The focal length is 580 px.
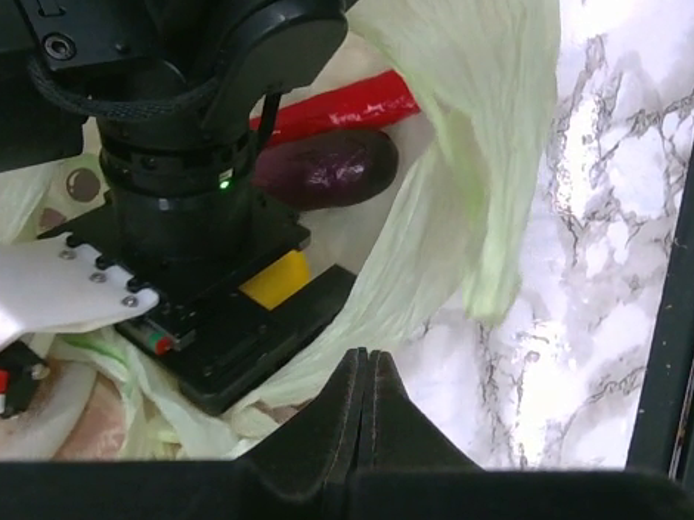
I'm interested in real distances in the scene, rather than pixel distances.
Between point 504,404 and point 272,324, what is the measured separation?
19.0cm

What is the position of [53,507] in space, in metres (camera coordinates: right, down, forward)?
(-0.016, 0.014, 0.033)

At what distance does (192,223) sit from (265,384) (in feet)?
0.251

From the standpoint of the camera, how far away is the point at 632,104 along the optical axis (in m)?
0.363

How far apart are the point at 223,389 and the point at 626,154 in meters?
0.290

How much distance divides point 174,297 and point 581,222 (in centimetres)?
25.9

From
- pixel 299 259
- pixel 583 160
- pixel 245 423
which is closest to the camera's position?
pixel 245 423

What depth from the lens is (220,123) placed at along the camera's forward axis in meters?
0.196

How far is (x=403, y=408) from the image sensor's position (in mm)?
100

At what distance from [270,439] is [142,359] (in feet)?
0.565

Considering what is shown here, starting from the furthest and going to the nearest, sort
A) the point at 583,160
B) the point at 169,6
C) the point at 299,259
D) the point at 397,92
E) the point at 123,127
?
the point at 583,160, the point at 397,92, the point at 299,259, the point at 123,127, the point at 169,6

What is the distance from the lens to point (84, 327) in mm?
220

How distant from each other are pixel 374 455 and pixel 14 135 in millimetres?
155

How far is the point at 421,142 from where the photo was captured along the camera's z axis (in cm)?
35.4

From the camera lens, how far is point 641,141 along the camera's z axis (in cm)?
36.2

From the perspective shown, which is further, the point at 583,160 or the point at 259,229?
the point at 583,160

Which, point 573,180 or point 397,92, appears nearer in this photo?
point 397,92

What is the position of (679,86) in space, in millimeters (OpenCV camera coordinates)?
(215, -112, 360)

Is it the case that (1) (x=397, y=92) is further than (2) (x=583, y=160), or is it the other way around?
(2) (x=583, y=160)

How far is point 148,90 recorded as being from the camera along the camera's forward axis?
0.590 ft

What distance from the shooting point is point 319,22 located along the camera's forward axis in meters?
0.152

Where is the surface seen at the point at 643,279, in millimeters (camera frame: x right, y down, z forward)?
(193, 13, 361)

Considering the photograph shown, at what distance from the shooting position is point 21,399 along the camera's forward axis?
0.220 m
